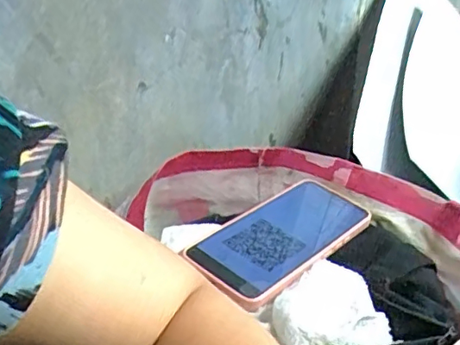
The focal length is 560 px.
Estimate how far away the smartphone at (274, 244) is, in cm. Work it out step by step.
Opposite edges: (214, 285), (346, 198)
Real span parallel to the image plane ≈ 13.2 cm
Apparent span = √((346 − 214)² + (285 − 198)²) = 158 px
Depth = focal length × real span / apparent span = 560 × 13.2 / 158 = 46.8 cm
